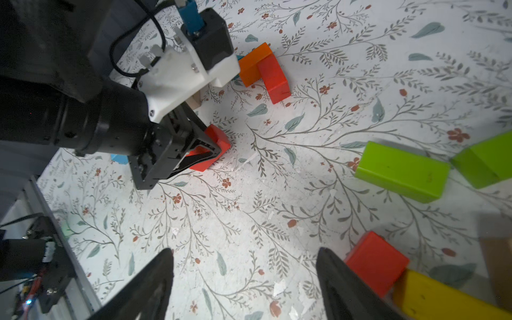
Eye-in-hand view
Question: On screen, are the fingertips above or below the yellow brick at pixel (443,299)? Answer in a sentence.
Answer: In the shot, the fingertips are above the yellow brick at pixel (443,299).

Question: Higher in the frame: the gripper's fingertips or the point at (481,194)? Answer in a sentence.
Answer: In the frame, the point at (481,194) appears higher than the gripper's fingertips.

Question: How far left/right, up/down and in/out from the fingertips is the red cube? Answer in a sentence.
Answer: The arm brings its fingertips to the red cube by translating the gripper 4.0 in to the right, 1.8 in down and 1.2 in forward.

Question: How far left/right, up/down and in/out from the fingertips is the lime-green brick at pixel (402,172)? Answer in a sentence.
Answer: The arm brings its fingertips to the lime-green brick at pixel (402,172) by translating the gripper 5.3 in to the right, 0.3 in up and 2.9 in forward.

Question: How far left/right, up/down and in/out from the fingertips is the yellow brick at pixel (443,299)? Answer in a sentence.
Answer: The arm brings its fingertips to the yellow brick at pixel (443,299) by translating the gripper 5.3 in to the right, 1.9 in down and 0.3 in forward.

